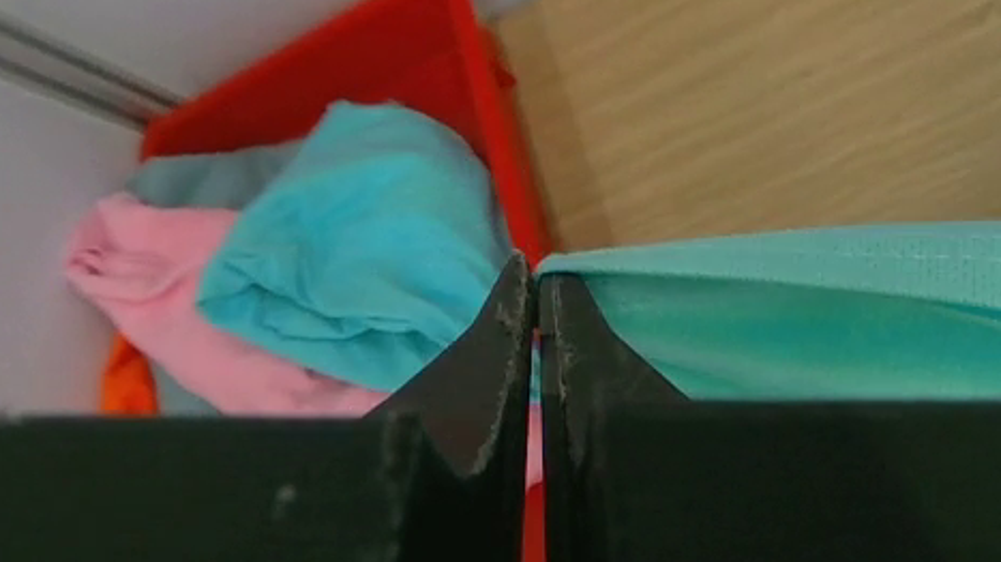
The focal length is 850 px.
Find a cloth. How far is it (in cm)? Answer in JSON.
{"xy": [361, 264], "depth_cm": 48.5}
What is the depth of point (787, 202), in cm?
49.3
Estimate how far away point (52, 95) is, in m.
0.586
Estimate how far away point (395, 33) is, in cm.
59.6
